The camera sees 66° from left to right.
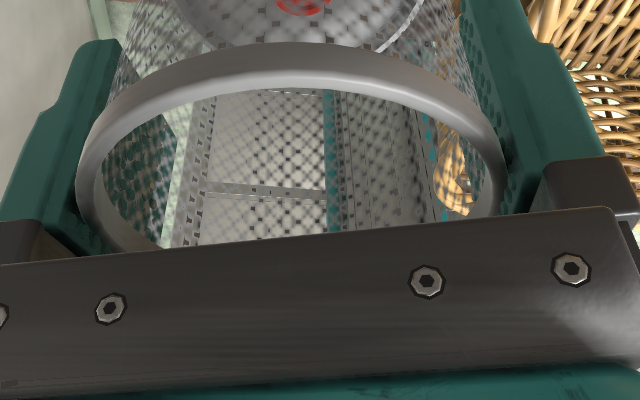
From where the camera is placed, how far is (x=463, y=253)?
2.56 inches

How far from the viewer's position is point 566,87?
0.09 m

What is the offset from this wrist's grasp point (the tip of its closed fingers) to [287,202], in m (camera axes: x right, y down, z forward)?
(-0.052, 0.037, 0.745)

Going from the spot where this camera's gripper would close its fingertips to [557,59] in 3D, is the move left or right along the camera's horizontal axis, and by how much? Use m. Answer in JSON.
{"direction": "right", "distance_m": 0.049}

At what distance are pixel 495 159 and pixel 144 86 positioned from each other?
56 millimetres

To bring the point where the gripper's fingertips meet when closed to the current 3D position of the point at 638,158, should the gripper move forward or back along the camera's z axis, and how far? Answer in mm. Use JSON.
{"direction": "forward", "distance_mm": 151}

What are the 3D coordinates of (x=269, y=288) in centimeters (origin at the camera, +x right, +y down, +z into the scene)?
(-0.7, 1.2, 6.6)

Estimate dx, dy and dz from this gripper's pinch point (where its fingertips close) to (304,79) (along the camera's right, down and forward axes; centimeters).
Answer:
(0.3, 1.6, -6.2)

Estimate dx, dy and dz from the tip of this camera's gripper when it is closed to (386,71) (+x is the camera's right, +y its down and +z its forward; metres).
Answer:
(0.015, 0.015, -0.059)

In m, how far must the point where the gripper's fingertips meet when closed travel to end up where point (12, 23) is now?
0.88

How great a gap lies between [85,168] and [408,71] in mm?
53

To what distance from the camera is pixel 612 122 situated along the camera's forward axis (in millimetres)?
283

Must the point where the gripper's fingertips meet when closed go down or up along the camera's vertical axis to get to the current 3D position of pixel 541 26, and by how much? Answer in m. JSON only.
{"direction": "up", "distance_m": 0.021}

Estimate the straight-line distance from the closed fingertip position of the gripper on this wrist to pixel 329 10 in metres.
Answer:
0.05

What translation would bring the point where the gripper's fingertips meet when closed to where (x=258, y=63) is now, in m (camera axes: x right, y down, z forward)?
(-0.003, 0.014, -0.061)

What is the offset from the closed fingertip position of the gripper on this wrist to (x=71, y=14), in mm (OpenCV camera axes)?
(-529, -367, 935)

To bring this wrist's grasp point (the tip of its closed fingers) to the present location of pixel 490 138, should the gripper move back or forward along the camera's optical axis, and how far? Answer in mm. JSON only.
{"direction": "back", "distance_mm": 49}

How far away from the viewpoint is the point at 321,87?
6.7 centimetres

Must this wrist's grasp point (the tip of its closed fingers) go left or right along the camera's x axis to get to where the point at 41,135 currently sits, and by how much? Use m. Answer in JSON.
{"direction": "left", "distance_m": 0.051}
